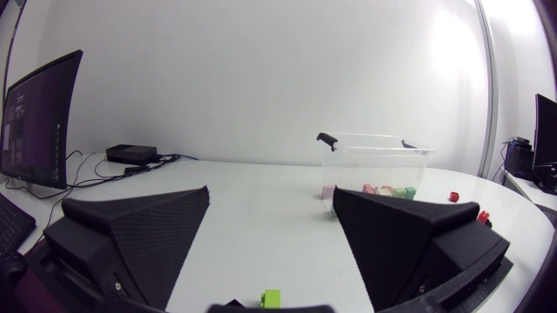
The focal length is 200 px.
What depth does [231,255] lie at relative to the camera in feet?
0.968

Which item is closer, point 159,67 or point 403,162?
point 403,162

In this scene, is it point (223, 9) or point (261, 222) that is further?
point (223, 9)

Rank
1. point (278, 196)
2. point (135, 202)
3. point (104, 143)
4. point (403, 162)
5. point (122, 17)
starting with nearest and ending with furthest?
point (135, 202)
point (403, 162)
point (278, 196)
point (122, 17)
point (104, 143)

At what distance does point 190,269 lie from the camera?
245 millimetres

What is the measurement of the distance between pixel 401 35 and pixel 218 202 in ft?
3.349

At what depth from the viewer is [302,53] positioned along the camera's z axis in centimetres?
72.5

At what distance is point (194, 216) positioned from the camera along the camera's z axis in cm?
9.1

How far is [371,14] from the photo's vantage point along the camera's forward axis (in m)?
0.666

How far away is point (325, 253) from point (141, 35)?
3.613 ft

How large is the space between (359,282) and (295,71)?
28.22 inches

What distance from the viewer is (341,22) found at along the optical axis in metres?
0.686

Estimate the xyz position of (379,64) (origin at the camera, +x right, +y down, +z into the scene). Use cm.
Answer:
(47.7, -33.6, 71.9)

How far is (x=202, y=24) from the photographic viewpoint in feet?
2.305

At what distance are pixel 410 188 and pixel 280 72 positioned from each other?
0.609 metres

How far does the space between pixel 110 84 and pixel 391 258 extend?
3.936ft

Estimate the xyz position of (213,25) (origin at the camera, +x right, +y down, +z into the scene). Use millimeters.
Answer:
(-239, -490, 703)

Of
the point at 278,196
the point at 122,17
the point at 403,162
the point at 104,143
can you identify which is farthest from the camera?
the point at 104,143

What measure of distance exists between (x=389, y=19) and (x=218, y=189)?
3.313 feet

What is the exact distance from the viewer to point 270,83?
75.5 cm

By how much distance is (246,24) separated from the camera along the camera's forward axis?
702 mm

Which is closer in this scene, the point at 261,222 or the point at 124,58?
the point at 261,222

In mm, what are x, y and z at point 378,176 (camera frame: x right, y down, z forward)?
(230, 73, 372)
